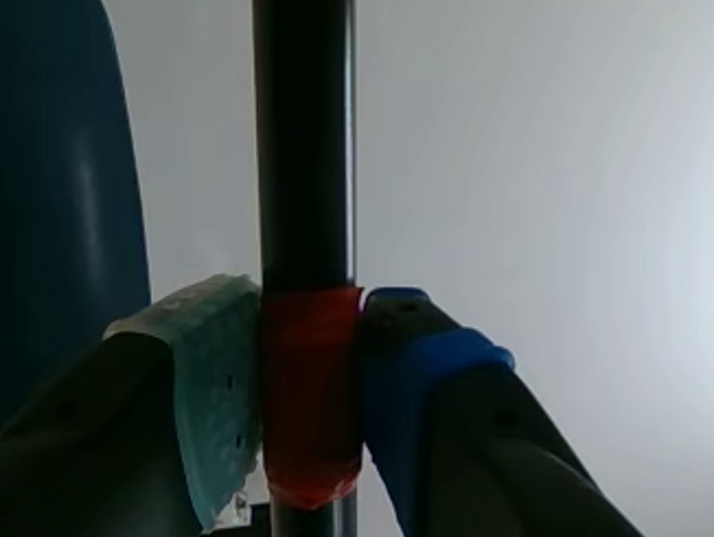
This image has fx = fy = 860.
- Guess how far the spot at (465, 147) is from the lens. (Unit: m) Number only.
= 1.387
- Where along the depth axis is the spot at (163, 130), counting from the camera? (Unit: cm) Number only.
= 132.0
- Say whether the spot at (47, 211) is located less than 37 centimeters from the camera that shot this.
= no
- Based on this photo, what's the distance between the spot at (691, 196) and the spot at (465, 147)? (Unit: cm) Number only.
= 43.3
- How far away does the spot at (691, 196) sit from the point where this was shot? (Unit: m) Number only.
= 1.494
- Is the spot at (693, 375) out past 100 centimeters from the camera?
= yes
